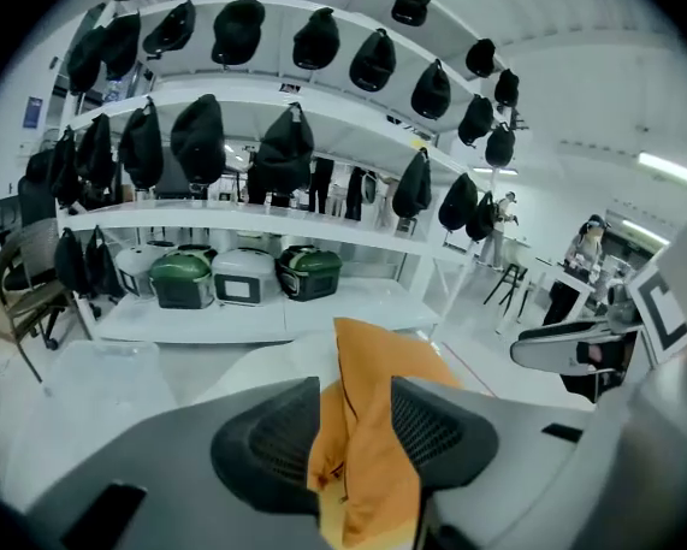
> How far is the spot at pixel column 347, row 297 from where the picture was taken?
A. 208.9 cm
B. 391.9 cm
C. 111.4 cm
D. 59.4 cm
C. 111.4 cm
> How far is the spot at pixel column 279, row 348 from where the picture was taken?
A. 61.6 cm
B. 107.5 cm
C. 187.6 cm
A. 61.6 cm
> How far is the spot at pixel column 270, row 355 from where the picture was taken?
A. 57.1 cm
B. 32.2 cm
A. 57.1 cm
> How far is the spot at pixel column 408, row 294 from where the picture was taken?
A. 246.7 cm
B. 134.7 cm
B. 134.7 cm
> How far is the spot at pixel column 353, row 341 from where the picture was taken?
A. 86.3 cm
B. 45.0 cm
B. 45.0 cm
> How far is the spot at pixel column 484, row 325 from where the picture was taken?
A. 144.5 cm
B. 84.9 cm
A. 144.5 cm
